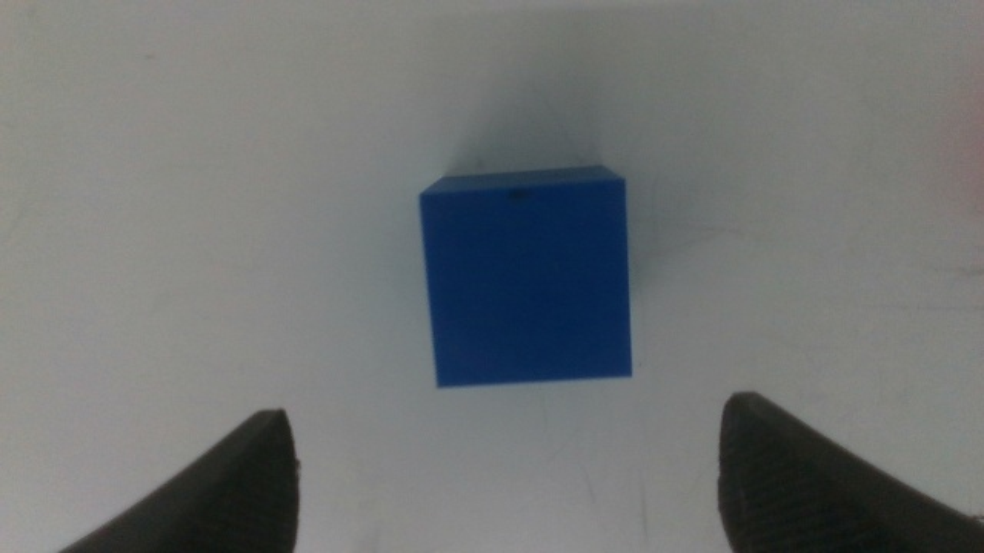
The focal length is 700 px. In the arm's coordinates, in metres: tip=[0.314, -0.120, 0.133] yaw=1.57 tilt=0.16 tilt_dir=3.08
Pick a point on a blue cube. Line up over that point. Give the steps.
Blue cube: pixel (526, 277)
Where the gripper would land: (505, 358)
Offset right in the picture: about 0.006 m
Offset up in the picture: about 0.021 m
Picture right, in the arm's axes = (cos(yaw), sin(yaw)) = (cos(1.57), sin(1.57)) = (0.001, 1.000)
Picture up, in the arm's axes = (-sin(yaw), cos(yaw)) = (-1.000, 0.001)
Move = offset right * picture right + offset up * picture up = 0.006 * (0.001, 1.000) + 0.021 * (-1.000, 0.001) = (-0.021, 0.006) m
Goal = tip + move = (0.314, -0.120) + (-0.021, 0.006) = (0.293, -0.114) m
Distance to move = sqrt((-0.021)^2 + 0.006^2) = 0.022 m
Lined up before the move (within 0.02 m)? 0.022 >= 0.02, so no
